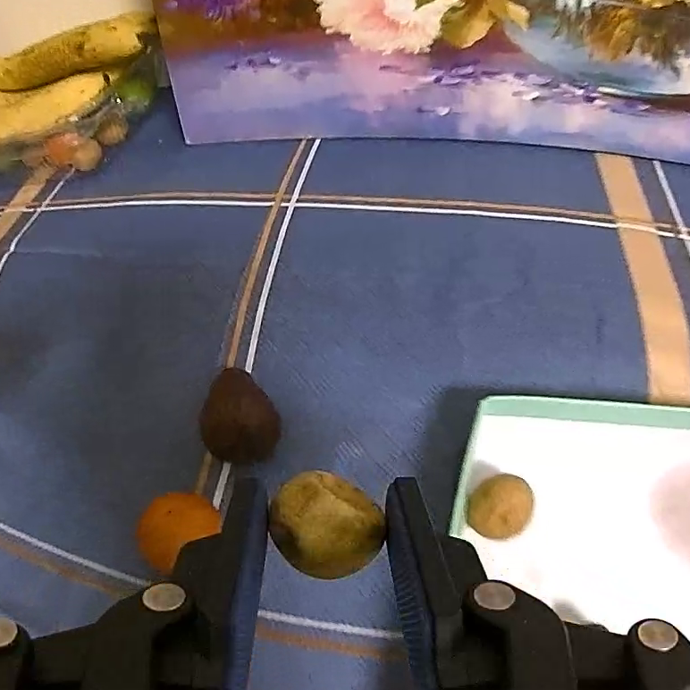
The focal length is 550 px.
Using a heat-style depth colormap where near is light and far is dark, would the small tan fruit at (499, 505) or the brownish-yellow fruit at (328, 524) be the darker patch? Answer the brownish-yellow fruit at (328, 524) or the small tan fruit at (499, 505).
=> the small tan fruit
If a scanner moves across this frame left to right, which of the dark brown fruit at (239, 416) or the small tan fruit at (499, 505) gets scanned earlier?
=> the dark brown fruit
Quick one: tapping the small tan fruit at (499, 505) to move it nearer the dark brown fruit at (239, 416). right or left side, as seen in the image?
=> right
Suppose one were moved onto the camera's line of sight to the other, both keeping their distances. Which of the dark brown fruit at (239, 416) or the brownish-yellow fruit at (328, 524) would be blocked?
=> the dark brown fruit
